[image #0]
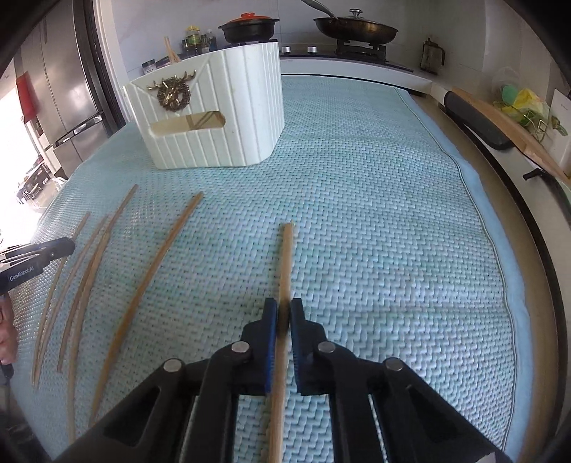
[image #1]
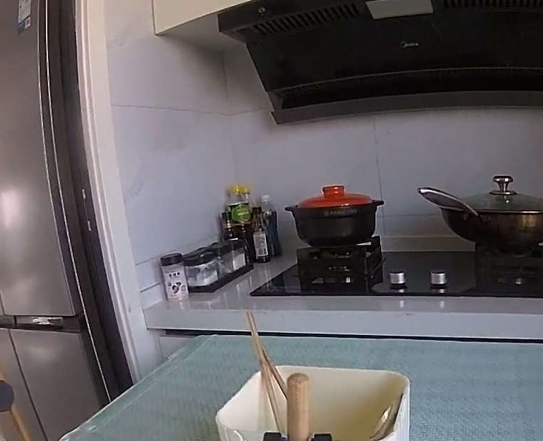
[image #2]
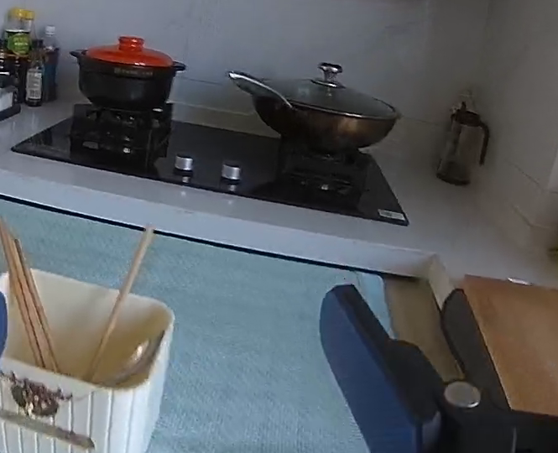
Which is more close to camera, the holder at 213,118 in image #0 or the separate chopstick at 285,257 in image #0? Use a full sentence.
The nearer to the camera, of the holder at 213,118 in image #0 and the separate chopstick at 285,257 in image #0, is the separate chopstick.
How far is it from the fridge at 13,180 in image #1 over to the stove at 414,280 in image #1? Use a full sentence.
The 3D distance between the fridge at 13,180 in image #1 and the stove at 414,280 in image #1 comes to 109 centimetres.
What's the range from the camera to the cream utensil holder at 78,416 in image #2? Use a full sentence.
The range from the camera to the cream utensil holder at 78,416 in image #2 is 34 centimetres.
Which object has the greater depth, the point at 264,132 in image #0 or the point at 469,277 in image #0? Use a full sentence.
Between the point at 264,132 in image #0 and the point at 469,277 in image #0, the more distant from the lens is the point at 264,132 in image #0.
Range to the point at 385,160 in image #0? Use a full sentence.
Seen from the camera, the point at 385,160 in image #0 lies at a depth of 21 centimetres.
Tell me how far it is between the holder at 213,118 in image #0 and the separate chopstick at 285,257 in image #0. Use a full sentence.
A string stretched from the holder at 213,118 in image #0 to the separate chopstick at 285,257 in image #0 would measure 15 centimetres.
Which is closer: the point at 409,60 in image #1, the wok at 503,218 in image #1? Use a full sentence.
Looking at the point at 409,60 in image #1 and the wok at 503,218 in image #1, the camera sits closer to the wok at 503,218 in image #1.
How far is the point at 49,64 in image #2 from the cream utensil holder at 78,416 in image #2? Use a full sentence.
The Euclidean distance from the point at 49,64 in image #2 to the cream utensil holder at 78,416 in image #2 measures 112 centimetres.
